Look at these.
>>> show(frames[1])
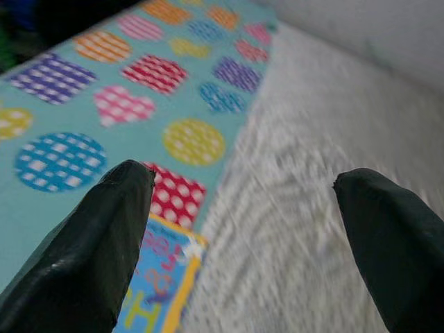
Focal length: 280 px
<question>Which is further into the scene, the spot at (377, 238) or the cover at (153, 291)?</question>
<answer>cover at (153, 291)</answer>
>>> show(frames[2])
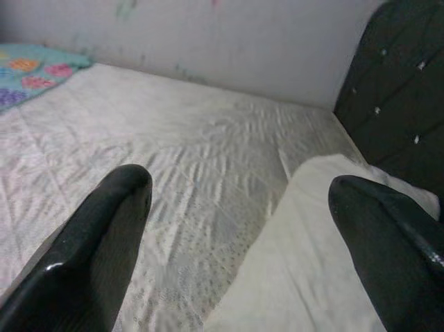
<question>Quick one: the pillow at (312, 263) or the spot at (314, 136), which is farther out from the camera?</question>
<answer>spot at (314, 136)</answer>
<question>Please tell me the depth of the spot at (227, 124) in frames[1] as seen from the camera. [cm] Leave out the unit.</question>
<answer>68</answer>
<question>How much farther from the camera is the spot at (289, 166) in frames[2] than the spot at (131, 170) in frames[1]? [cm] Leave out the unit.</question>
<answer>83</answer>
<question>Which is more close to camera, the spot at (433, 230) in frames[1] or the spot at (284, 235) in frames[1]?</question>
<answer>spot at (433, 230) in frames[1]</answer>
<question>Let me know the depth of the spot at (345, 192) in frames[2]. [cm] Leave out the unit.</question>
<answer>9</answer>
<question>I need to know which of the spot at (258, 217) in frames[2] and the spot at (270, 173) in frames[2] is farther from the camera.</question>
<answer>spot at (270, 173) in frames[2]</answer>
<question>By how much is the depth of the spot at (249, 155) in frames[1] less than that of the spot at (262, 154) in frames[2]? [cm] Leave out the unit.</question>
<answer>33</answer>
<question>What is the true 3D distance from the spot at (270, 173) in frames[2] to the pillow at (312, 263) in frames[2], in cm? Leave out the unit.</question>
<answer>48</answer>
